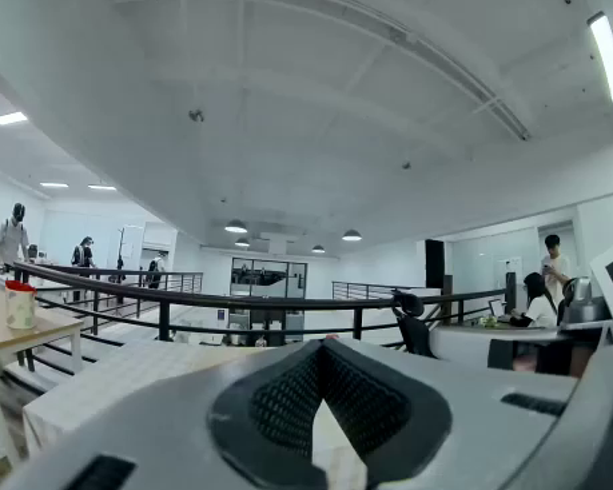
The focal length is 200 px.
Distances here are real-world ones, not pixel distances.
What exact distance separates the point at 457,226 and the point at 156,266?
7443 millimetres

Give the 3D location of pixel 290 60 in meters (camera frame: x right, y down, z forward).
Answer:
(-0.230, -2.321, 2.007)

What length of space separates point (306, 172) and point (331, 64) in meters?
2.40

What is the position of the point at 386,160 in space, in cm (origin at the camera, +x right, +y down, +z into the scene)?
(162.7, -172.6, 375.9)

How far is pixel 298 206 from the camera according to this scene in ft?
18.76

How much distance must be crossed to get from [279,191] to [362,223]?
112.48 inches

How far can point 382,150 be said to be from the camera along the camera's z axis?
3.49 metres

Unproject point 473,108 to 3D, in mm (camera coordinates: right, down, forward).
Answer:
(2515, -2078, 2137)

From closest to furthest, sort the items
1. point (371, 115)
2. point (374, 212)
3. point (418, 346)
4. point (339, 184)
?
1. point (418, 346)
2. point (371, 115)
3. point (339, 184)
4. point (374, 212)

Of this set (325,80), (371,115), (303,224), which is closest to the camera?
(325,80)

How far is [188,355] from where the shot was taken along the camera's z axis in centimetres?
85.6

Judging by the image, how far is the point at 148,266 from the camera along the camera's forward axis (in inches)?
191.60

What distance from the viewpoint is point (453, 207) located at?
3.60m

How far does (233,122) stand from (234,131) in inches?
8.39

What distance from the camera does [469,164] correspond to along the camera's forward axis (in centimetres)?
322.3

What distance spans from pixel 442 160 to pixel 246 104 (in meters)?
3.89

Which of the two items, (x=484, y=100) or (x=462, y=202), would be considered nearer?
(x=484, y=100)

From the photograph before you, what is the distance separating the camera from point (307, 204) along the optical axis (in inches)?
224.58

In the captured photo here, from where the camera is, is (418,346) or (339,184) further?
(339,184)

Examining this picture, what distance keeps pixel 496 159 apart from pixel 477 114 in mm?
1100

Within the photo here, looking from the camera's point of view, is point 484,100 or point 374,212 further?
point 374,212

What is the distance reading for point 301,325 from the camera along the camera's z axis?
8.07 meters

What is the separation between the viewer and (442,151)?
3.24m
